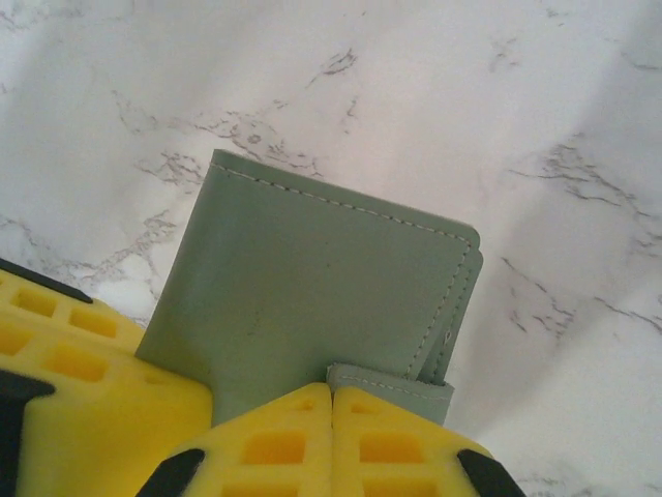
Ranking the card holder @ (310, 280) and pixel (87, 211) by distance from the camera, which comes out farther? pixel (87, 211)
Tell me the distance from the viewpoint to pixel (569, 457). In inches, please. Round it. 5
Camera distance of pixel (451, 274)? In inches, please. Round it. 4
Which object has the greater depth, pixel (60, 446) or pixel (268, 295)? pixel (268, 295)
